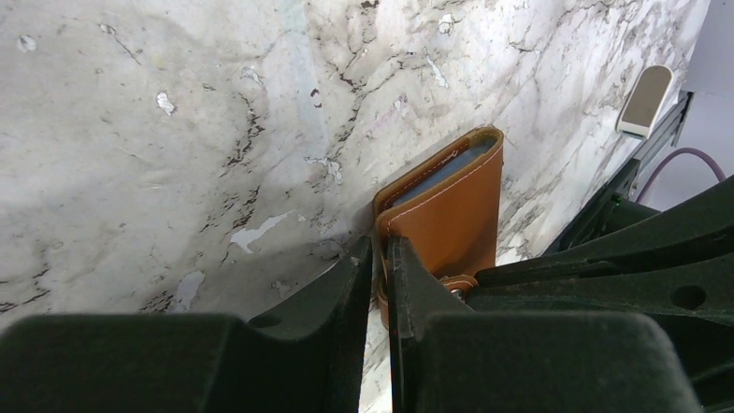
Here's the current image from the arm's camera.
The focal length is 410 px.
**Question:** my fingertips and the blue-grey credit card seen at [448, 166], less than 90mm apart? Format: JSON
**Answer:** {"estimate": true}

